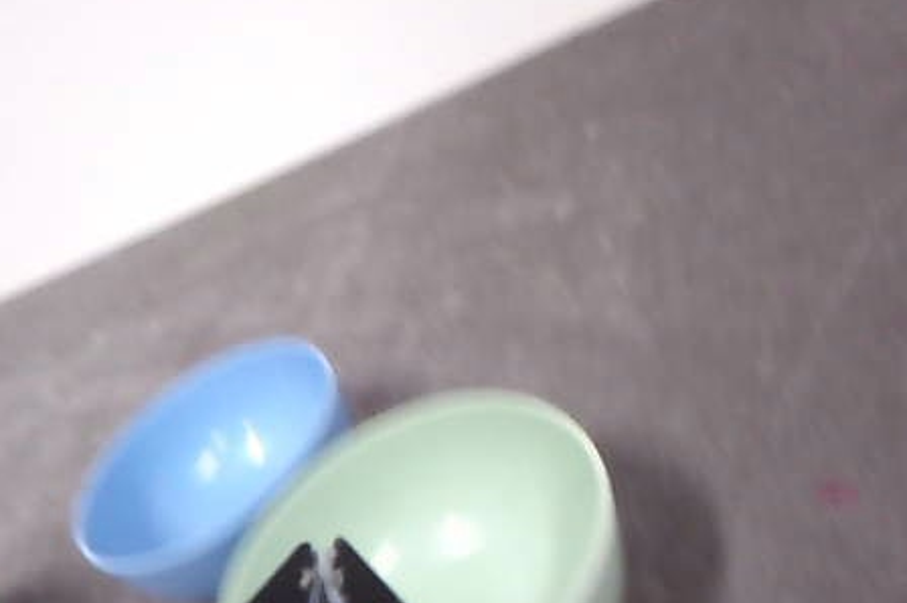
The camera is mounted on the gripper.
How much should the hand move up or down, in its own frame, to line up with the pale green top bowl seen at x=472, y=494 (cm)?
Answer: down 9 centimetres
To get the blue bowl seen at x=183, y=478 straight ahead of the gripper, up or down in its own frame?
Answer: down
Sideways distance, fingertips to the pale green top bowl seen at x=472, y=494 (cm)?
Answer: right 6 centimetres
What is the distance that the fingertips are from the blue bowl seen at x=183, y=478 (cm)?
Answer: approximately 34 centimetres
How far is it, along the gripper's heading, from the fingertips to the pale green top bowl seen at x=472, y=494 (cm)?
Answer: approximately 19 centimetres
